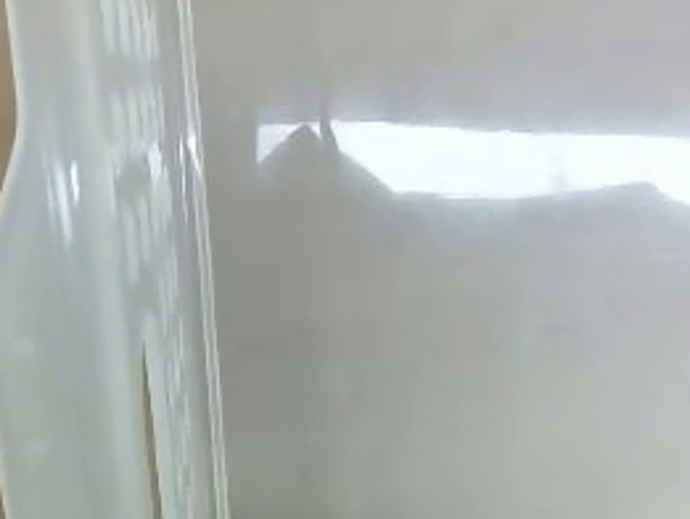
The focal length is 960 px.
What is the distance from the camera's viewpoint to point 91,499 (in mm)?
88

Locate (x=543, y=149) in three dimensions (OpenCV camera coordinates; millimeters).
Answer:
(35, -19, 164)

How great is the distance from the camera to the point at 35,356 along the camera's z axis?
0.281 feet

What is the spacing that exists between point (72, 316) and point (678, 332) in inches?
4.89

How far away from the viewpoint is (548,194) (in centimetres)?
16.5

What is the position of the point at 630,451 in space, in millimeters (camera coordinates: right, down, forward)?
(56, 35, 177)

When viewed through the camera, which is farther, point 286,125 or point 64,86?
point 286,125

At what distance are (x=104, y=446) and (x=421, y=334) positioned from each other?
3.39 inches

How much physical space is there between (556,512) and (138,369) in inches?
4.32

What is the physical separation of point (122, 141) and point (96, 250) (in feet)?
0.049

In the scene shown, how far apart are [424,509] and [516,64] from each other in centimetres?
8.1

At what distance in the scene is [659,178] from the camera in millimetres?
168

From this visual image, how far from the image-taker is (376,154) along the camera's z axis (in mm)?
160

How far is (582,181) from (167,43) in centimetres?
7.4

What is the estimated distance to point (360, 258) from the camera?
163 millimetres

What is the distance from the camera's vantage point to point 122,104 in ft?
0.331

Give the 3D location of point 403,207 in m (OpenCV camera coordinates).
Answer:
(0.010, -0.009, 0.162)

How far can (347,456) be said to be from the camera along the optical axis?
169mm

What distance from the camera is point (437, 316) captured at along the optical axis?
0.166 meters
